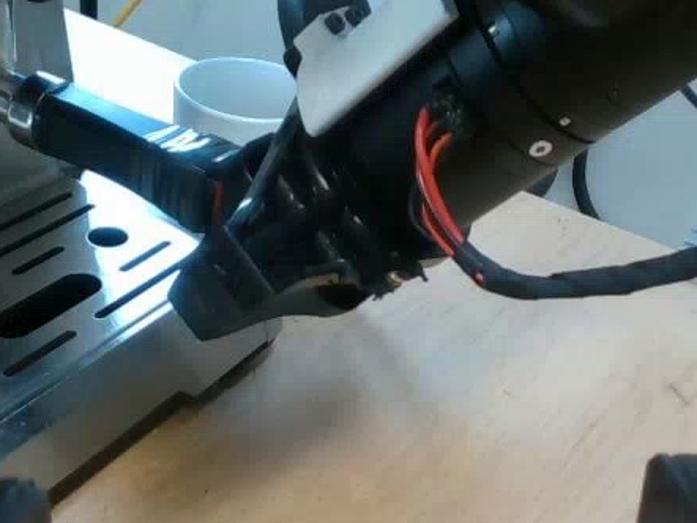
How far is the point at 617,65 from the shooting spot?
0.23 metres

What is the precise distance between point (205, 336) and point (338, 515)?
127 millimetres

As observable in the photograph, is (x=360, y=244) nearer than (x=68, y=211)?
Yes

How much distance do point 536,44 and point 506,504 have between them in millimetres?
247

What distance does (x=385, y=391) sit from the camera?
47.3 cm

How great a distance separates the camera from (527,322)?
1.780 ft

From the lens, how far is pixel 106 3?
172.1cm

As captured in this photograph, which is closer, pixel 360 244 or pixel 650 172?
pixel 360 244

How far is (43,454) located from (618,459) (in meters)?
0.27

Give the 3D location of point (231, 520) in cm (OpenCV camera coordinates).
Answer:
(-4.8, 10.7, 38.7)

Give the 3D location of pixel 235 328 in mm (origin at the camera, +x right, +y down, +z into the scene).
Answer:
(-37, 22, 309)

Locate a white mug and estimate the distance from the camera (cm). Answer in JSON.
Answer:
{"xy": [235, 96], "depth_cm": 55.9}

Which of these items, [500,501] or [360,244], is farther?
[500,501]

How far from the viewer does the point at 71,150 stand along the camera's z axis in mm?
318

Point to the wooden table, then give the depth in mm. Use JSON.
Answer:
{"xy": [464, 443], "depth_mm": 449}

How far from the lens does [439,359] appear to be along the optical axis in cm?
50.1

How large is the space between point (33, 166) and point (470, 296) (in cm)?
25.0

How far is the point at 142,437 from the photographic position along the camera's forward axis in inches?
16.51

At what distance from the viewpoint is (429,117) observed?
253 mm
